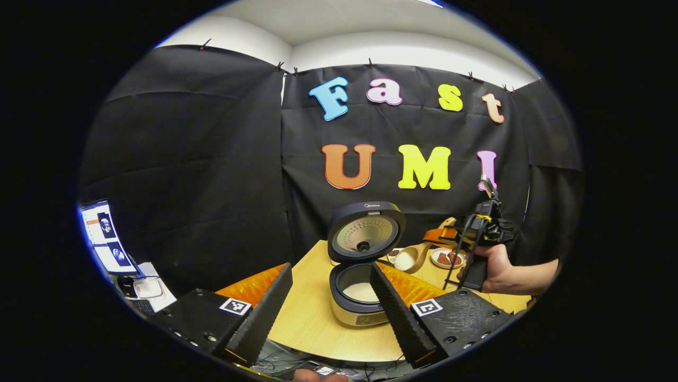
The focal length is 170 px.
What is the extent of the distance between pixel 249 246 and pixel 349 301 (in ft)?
2.42

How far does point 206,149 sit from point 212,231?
44.8cm

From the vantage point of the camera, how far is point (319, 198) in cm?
101.1

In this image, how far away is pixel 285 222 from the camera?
104.7 cm

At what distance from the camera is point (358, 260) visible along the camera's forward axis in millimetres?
482

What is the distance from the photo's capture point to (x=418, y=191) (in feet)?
2.92

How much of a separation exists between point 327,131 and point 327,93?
30.4 cm

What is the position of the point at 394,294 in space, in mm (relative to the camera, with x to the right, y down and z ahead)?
(37, 75, 88)

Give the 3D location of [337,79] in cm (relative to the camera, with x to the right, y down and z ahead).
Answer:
(-0.5, -83.1, 86.0)

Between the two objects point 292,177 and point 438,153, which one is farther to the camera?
point 292,177

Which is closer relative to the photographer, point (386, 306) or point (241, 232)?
point (386, 306)

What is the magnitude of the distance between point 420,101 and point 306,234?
47.47 inches

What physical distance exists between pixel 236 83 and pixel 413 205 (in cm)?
128.9

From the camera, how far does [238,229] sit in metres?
0.78

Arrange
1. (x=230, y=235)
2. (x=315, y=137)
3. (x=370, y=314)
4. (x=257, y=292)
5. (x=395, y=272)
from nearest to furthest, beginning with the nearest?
(x=257, y=292) < (x=395, y=272) < (x=370, y=314) < (x=230, y=235) < (x=315, y=137)

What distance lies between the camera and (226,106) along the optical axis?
2.020 feet

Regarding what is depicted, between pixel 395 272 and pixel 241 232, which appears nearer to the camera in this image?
pixel 395 272

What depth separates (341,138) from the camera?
94.5 centimetres

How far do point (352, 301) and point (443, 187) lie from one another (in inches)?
33.31

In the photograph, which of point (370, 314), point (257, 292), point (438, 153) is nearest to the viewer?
point (257, 292)

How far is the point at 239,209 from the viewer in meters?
0.78

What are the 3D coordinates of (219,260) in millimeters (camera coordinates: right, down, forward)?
(-626, 398, 663)

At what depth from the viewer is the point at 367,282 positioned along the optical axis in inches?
19.81
